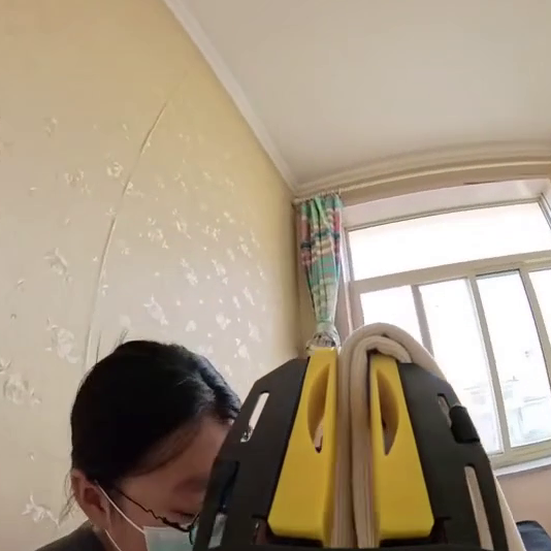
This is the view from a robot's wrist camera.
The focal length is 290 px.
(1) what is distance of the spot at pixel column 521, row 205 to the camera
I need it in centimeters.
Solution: Somewhere near 190.4 centimeters.
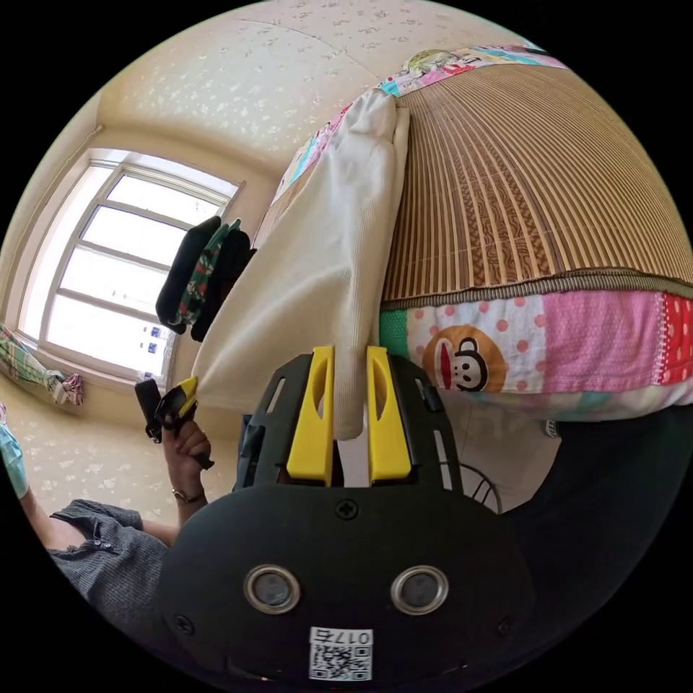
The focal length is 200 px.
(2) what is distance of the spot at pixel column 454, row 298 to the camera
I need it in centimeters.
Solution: Somewhere near 15.3 centimeters.
